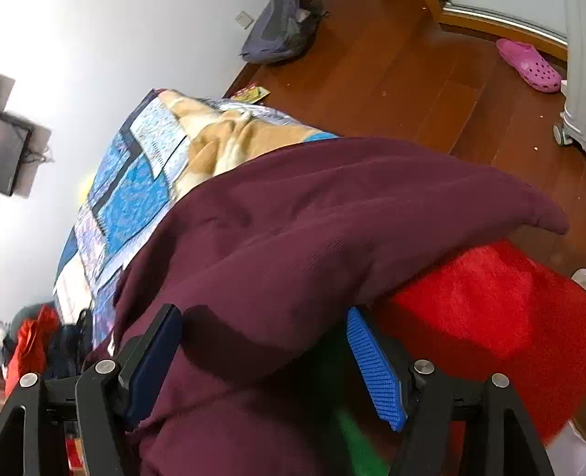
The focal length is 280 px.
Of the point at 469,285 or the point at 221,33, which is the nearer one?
the point at 469,285

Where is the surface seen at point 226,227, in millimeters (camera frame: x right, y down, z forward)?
(-36, -6, 153)

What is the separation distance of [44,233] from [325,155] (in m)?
1.775

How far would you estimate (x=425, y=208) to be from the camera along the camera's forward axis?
114 mm

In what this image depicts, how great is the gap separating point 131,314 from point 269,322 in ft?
0.350

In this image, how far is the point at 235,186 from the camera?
0.167m

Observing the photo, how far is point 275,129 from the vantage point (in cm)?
29.6

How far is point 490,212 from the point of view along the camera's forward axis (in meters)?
0.106

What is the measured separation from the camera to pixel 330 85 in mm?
1026

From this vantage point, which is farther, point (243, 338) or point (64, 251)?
point (64, 251)

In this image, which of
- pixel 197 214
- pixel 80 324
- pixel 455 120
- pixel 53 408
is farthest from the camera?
pixel 455 120

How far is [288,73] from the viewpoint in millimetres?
1233

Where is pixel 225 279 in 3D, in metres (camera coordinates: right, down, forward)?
(-0.028, 0.017, 0.116)

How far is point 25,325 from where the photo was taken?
0.414 metres

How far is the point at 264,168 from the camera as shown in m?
0.169

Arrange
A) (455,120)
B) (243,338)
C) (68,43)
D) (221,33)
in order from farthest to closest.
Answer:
1. (221,33)
2. (68,43)
3. (455,120)
4. (243,338)

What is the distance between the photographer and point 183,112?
1.853 ft

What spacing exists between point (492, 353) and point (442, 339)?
0.082 ft

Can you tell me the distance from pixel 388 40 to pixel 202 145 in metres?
0.992

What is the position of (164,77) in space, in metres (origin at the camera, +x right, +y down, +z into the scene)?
(-0.641, -0.843, 1.196)

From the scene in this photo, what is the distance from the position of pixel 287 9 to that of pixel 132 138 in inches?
40.06

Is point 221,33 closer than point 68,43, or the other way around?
point 68,43

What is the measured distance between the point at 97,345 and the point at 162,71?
134.6cm
